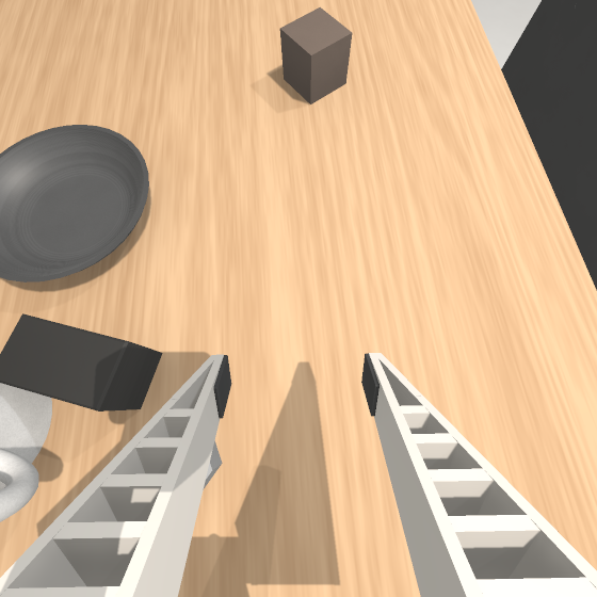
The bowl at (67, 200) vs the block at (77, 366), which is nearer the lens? Going with the block.
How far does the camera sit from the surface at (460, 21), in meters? I'd say 0.251 m.
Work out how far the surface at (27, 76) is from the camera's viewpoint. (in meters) Close to 0.244 m.
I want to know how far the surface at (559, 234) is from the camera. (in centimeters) Maybe 18.7 cm.
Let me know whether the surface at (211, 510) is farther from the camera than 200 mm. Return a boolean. false
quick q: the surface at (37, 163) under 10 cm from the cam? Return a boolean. false
